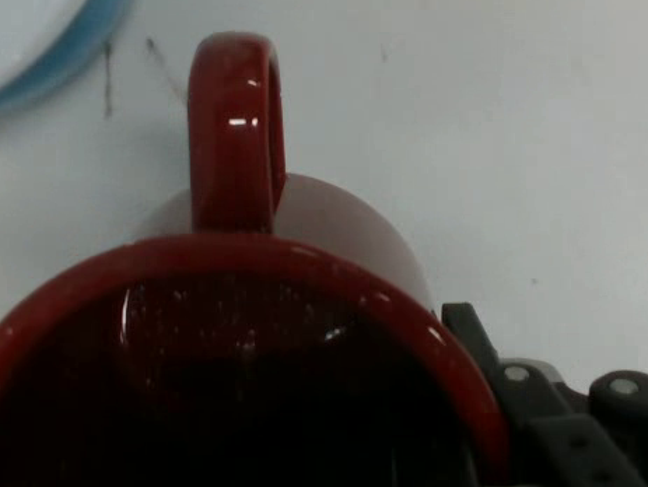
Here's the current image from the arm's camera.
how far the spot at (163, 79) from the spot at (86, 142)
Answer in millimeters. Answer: Straight line: 36 mm.
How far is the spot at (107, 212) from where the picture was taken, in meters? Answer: Its depth is about 0.299 m.
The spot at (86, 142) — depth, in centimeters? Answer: 30.2 cm or so.
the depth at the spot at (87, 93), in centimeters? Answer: 30.2 cm, roughly.
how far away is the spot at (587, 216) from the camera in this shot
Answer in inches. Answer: Maybe 11.0 in.
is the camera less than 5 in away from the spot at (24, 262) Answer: No.
